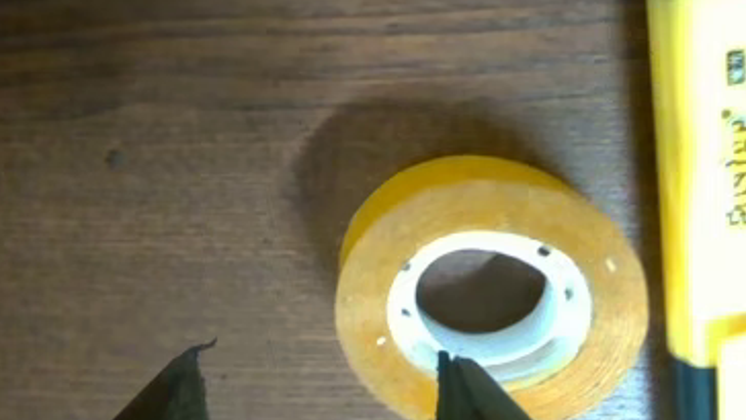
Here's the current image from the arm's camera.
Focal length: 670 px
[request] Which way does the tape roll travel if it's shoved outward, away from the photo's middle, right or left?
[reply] right
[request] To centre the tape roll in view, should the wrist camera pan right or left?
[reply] right
